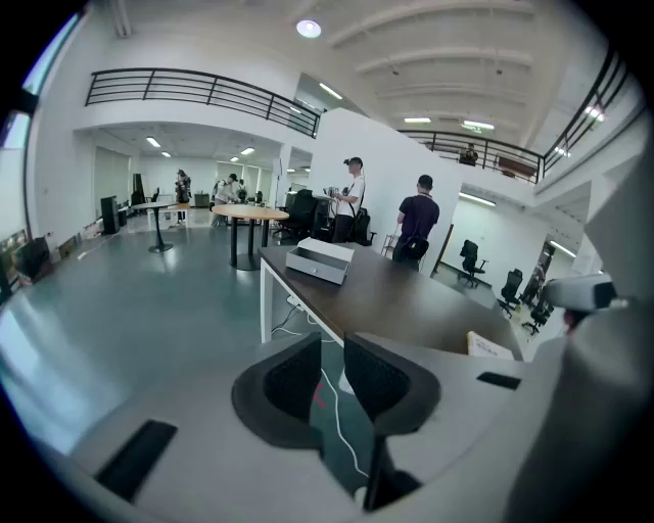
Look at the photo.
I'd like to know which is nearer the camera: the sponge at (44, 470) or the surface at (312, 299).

I can't find the sponge in this picture.

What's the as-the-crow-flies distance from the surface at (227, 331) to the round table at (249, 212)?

1.22 m

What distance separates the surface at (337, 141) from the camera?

2.97 m

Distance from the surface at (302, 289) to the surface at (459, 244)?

4.59 m

